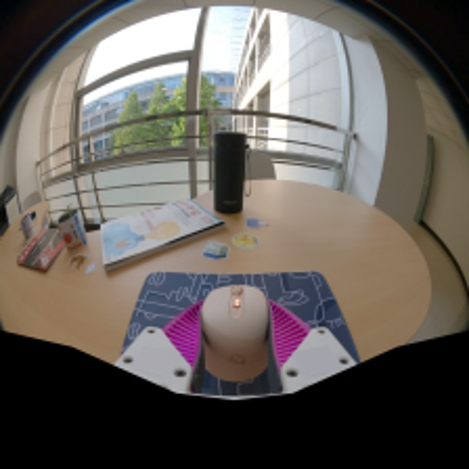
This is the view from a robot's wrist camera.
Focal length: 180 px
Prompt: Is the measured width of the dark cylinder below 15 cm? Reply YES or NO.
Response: YES

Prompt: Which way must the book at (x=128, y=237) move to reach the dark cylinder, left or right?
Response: Right

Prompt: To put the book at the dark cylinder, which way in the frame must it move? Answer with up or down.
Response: Up

